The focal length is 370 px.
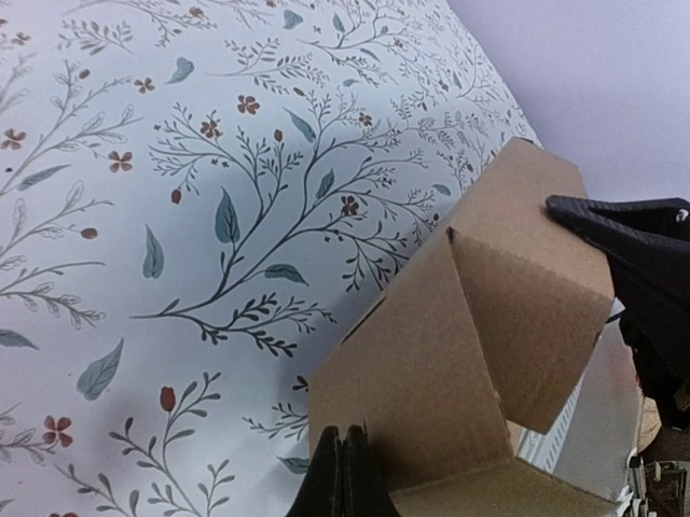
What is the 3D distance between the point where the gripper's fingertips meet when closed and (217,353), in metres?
0.095

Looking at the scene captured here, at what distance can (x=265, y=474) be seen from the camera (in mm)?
158

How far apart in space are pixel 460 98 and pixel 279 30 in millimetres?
256

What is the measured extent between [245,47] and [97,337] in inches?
8.49

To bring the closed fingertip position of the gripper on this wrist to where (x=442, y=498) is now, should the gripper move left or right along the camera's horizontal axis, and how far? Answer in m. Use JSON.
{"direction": "right", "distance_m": 0.025}

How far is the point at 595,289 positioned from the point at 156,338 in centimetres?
16.8

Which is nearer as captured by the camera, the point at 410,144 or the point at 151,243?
the point at 151,243

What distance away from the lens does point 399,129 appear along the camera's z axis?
31.0cm

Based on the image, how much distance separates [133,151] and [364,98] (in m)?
0.199

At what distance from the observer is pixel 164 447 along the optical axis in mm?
136

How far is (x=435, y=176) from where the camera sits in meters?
0.321

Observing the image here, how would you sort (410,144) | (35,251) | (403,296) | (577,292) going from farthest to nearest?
(410,144), (35,251), (403,296), (577,292)

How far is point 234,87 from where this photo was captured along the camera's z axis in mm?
219

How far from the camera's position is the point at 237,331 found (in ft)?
0.575

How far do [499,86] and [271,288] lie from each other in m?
0.555

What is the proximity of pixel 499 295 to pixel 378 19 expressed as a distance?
0.397 metres

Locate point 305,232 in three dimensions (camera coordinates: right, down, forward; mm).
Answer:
(-21, -13, 218)

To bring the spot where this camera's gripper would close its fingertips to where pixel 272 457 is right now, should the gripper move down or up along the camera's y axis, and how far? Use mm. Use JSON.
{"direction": "down", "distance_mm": 50}

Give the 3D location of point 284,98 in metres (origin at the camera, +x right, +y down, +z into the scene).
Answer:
(-0.041, -0.109, 0.241)

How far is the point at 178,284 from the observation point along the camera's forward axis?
164 millimetres

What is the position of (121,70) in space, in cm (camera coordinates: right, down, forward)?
(-13.1, -10.8, 17.3)

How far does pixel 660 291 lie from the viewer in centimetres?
8.7

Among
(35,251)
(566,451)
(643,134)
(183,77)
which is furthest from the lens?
(643,134)

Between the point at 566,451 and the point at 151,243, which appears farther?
the point at 566,451

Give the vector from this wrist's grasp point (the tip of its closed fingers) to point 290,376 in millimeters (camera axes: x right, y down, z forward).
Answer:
(-27, 12, 92)

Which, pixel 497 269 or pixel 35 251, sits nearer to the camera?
pixel 497 269

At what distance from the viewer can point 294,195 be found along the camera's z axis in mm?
222
